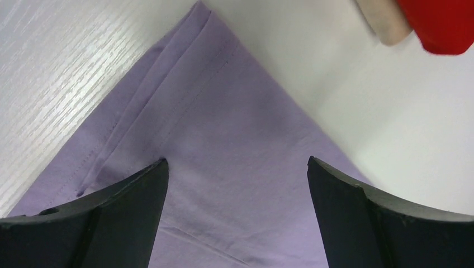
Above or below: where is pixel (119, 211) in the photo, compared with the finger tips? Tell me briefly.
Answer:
Pixel (119, 211) appears below the finger tips in the photo.
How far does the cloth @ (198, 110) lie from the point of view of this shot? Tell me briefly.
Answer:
Around 14.5 cm.
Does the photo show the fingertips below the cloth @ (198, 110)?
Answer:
Yes.
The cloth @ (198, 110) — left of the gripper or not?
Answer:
yes
